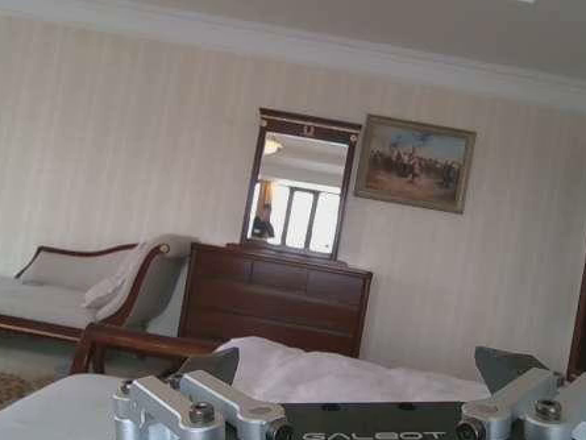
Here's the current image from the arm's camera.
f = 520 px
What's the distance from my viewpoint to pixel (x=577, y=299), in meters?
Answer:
Roughly 3.550 m.
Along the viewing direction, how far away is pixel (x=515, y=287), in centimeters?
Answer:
I'd say 359.2 cm.
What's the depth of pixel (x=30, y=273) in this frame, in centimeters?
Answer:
Around 364.9 cm.
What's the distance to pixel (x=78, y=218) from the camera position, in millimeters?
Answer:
3781 mm, roughly.
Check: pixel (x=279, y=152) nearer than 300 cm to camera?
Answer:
no
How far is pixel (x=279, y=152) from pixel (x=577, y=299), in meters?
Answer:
roughly 2.366 m
